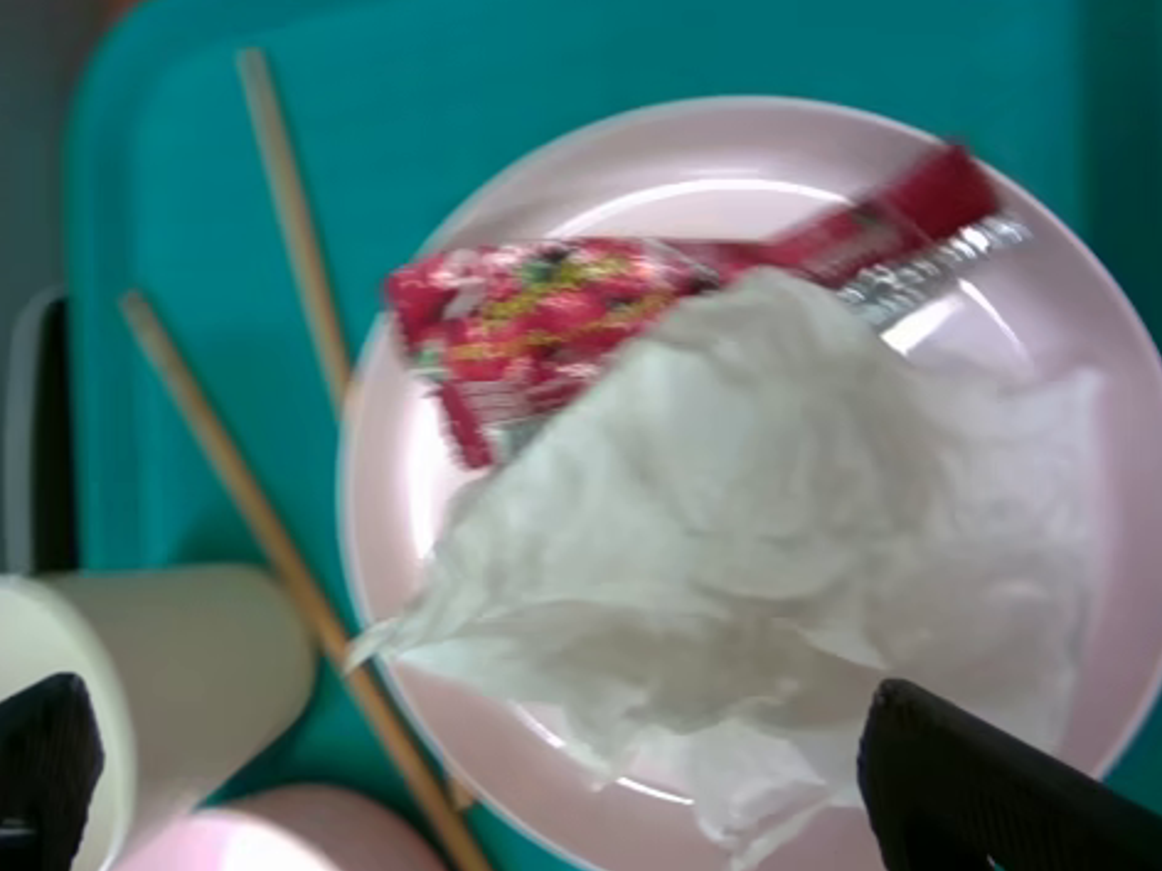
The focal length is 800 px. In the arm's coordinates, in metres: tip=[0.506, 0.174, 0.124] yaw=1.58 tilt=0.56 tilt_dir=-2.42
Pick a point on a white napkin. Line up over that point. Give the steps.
White napkin: at (626, 579)
Where the gripper would land: (624, 586)
Offset right in the image ~ 0.000 m
Offset up in the image ~ 0.002 m
Image right, in the arm's axes = (cos(yaw), sin(yaw)) = (cos(1.58), sin(1.58)) = (-0.009, 1.000)
Image up, in the arm's axes = (-sin(yaw), cos(yaw)) = (-1.000, -0.009)
Move = offset right * image right + offset up * image up = 0.000 * (-0.009, 1.000) + 0.002 * (-1.000, -0.009) = (-0.002, 0.000) m
Target = tip + move = (0.506, 0.174) + (-0.002, 0.000) = (0.504, 0.174) m
Length of the move = sqrt((-0.002)**2 + 0.000**2) = 0.002 m
Lined up before the move (within 0.02 m)? 0.002 < 0.02, so yes
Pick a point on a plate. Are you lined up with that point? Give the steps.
Plate: at (715, 168)
Where the gripper would land: (624, 586)
Offset right in the image ~ 0.015 m
Offset up in the image ~ 0.095 m
Image right, in the arm's axes = (cos(yaw), sin(yaw)) = (cos(1.58), sin(1.58)) = (-0.009, 1.000)
Image up, in the arm's axes = (-sin(yaw), cos(yaw)) = (-1.000, -0.009)
Move = offset right * image right + offset up * image up = 0.015 * (-0.009, 1.000) + 0.095 * (-1.000, -0.009) = (-0.095, 0.014) m
Target = tip + move = (0.506, 0.174) + (-0.095, 0.014) = (0.411, 0.188) m
Length of the move = sqrt((-0.095)**2 + 0.014**2) = 0.096 m
Lined up (within 0.02 m)? 0.096 >= 0.02, so no
